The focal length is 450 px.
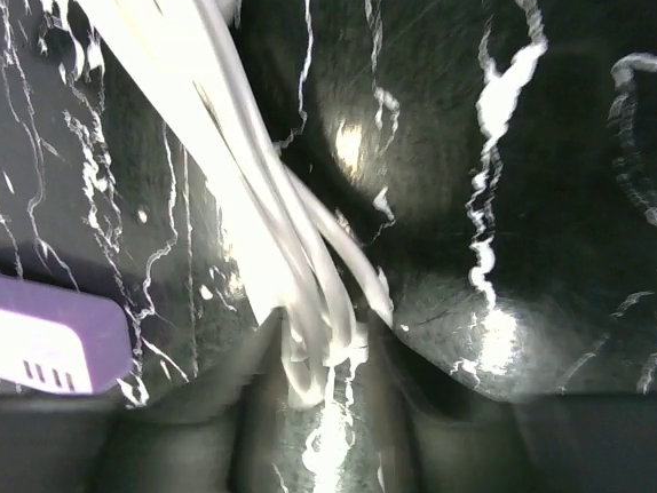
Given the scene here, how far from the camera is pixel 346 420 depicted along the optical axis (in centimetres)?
20.5

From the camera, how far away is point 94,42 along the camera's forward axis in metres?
0.200

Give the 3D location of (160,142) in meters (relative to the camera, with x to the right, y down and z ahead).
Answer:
(-0.075, -0.047, 0.202)

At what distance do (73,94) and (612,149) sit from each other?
22.7 cm

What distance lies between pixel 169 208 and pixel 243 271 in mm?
48

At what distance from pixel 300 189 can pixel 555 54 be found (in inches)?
3.59

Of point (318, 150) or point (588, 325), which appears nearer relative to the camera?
point (588, 325)

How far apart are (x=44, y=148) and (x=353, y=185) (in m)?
0.175

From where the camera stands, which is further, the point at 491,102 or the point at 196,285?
the point at 196,285

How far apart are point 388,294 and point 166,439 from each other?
0.383ft

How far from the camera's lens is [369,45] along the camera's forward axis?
5.99 inches

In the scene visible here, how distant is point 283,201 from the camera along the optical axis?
0.530 feet

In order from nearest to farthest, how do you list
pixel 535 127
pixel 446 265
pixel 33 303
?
pixel 535 127 < pixel 446 265 < pixel 33 303

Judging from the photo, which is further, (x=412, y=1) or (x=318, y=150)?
(x=318, y=150)

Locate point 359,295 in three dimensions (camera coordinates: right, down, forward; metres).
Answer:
(0.013, 0.020, 0.180)

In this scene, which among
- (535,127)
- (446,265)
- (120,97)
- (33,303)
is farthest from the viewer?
(33,303)

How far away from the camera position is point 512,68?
137mm

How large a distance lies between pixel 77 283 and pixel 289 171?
0.169 m

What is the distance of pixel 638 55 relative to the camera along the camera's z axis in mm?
123

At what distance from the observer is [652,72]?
0.403ft

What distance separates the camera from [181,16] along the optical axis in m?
0.151

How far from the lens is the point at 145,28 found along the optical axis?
0.524 feet

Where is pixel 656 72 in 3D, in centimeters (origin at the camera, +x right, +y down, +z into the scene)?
(9.0, -4.8, 12.3)
